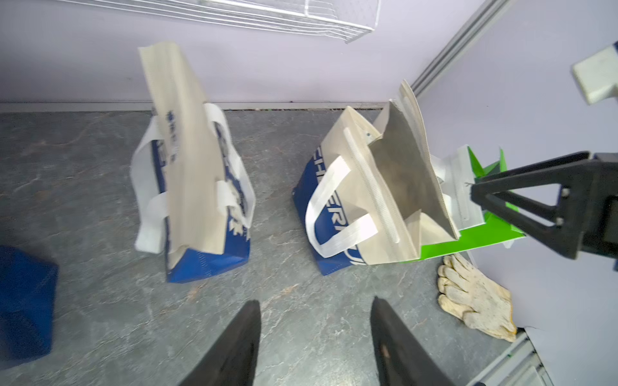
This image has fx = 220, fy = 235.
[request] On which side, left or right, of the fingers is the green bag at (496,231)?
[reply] Right, no doubt.
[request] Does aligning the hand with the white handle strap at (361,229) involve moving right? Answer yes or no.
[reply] yes
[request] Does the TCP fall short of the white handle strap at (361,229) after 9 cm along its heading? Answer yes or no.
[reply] yes
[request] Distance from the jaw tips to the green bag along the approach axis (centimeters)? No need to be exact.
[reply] 18 cm more.
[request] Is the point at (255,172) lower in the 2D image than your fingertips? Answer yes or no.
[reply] No.
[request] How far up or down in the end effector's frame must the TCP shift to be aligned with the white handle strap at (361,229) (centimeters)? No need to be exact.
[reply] It's 8 cm down.
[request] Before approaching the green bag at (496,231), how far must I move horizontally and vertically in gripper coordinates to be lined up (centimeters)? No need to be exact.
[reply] Move 26 cm right and 10 cm down.
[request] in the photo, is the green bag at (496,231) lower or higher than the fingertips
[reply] The green bag at (496,231) is higher in the photo.
